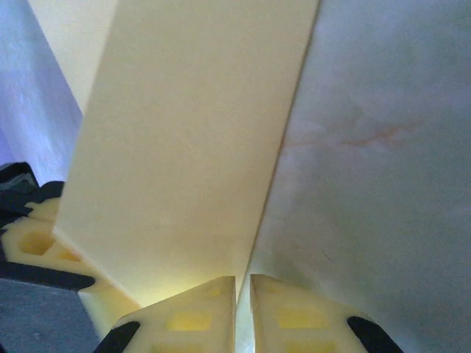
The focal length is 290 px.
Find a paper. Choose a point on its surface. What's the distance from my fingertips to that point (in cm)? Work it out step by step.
Where the fingertips would meet: at (242, 289), depth: about 9.3 cm
Paper: at (184, 147), depth: about 7.7 cm
Ahead = object depth - fingertip depth = 7.7 - 9.3 = -1.6 cm
Right of the fingertips: about -1.6 cm
Down from the fingertips: about -4.4 cm
Total distance = sqrt(ahead^2 + right^2 + down^2) = sqrt((-1.6)^2 + (-1.6)^2 + (-4.4)^2) = 4.9 cm
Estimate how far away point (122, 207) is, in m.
0.083
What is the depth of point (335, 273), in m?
0.074
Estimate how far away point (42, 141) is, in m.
0.287
